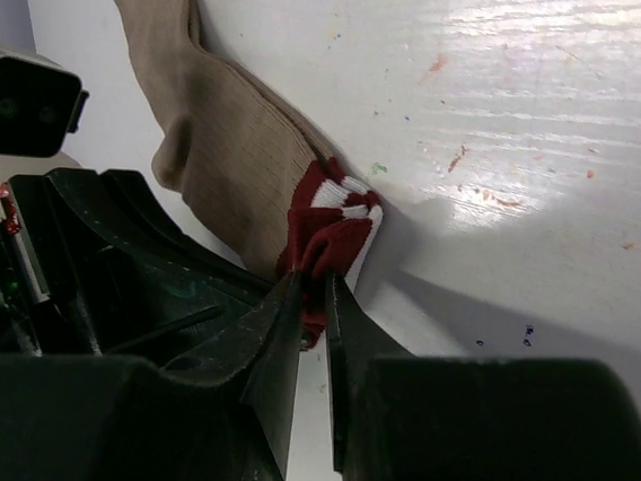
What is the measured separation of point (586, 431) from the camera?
0.030 metres

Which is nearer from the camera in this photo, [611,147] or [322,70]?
[611,147]

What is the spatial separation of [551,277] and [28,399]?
0.112m

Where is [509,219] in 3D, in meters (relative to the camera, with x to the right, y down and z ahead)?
(0.050, -0.006, 0.116)

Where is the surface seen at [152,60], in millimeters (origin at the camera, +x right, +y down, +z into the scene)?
(-93, -100, 244)

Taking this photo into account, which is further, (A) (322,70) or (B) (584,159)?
(A) (322,70)

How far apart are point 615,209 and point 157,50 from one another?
9.06 inches

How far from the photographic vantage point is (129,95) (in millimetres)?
327

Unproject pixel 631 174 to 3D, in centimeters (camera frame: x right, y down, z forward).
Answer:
(6.7, -1.4, 9.2)

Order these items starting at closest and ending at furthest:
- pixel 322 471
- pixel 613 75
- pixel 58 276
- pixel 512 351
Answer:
pixel 613 75 → pixel 512 351 → pixel 58 276 → pixel 322 471

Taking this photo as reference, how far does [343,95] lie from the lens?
15.4 centimetres

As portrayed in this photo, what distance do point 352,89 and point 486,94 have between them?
51 millimetres

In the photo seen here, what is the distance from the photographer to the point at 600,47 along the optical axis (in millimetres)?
92

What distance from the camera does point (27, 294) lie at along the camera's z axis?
0.174 m

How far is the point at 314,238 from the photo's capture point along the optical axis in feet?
0.486

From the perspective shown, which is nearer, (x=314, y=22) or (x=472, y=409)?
(x=472, y=409)

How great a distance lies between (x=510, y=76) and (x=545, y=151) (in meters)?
0.021

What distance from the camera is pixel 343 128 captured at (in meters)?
0.158

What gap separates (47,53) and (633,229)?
61.3cm

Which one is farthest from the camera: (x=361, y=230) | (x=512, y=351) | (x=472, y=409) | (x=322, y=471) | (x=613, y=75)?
(x=322, y=471)

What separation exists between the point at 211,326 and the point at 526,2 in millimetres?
151

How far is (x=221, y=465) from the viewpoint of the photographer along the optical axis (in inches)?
2.48

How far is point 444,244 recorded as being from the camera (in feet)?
0.443
